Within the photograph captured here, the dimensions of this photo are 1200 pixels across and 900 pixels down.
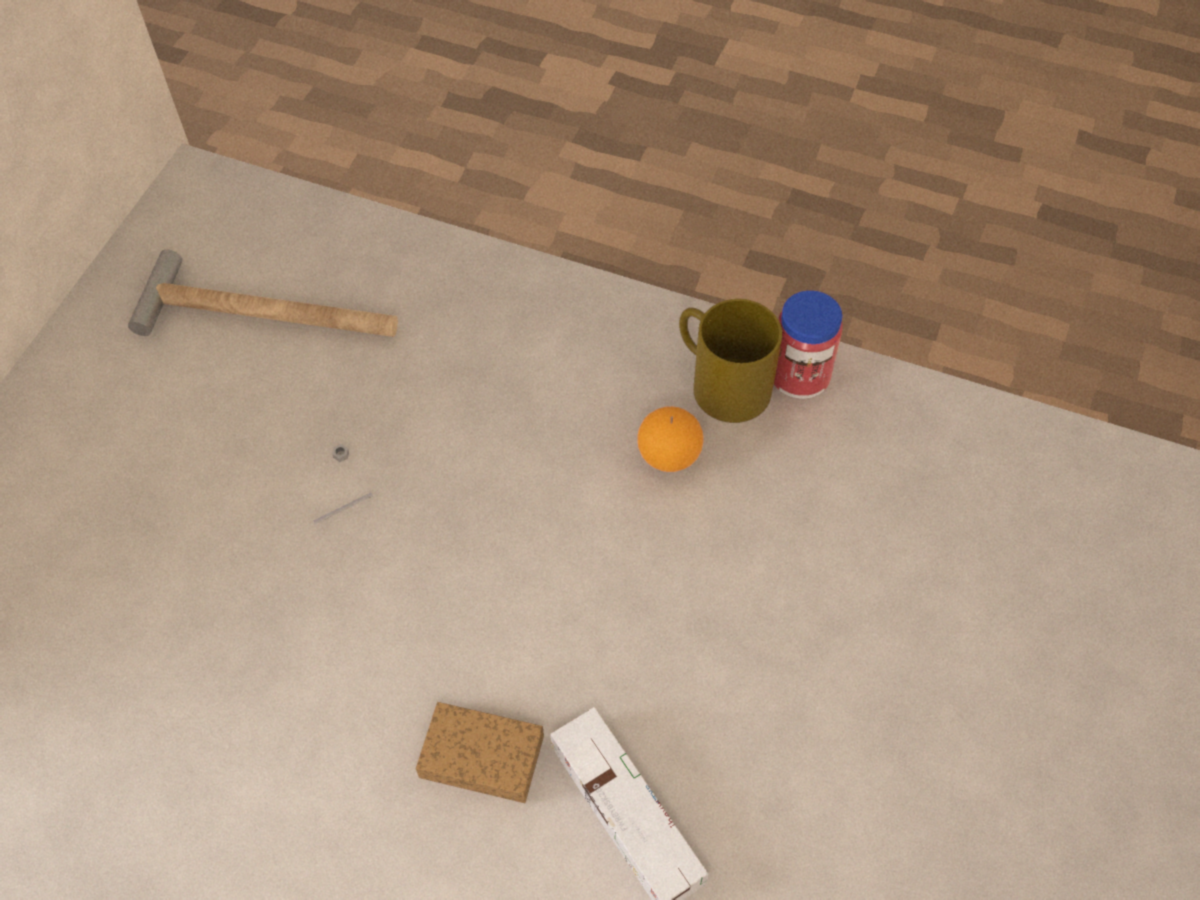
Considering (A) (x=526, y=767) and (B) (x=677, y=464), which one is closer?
(A) (x=526, y=767)

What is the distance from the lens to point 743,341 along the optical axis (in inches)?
60.55

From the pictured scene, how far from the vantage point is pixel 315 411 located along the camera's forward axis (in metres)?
1.539

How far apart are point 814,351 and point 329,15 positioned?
7.116 ft

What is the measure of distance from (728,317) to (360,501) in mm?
447

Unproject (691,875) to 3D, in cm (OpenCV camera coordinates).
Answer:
(8.2, 38.1, 122.6)

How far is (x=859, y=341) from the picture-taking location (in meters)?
2.710

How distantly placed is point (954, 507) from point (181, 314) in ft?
2.993

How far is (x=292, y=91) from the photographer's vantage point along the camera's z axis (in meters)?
3.092

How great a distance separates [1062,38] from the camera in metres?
3.163

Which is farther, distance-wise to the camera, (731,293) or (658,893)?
(731,293)

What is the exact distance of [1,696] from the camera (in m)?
1.362

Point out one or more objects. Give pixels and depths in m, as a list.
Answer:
- mug (735,343): 1.544 m
- hammer (244,305): 1.590 m

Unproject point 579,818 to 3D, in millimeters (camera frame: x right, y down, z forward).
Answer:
(-19, 348, 1293)

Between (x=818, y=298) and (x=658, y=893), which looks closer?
(x=658, y=893)

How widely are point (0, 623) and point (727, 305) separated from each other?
828 millimetres

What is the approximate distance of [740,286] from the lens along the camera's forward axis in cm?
278.6

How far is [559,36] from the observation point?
3.180 metres
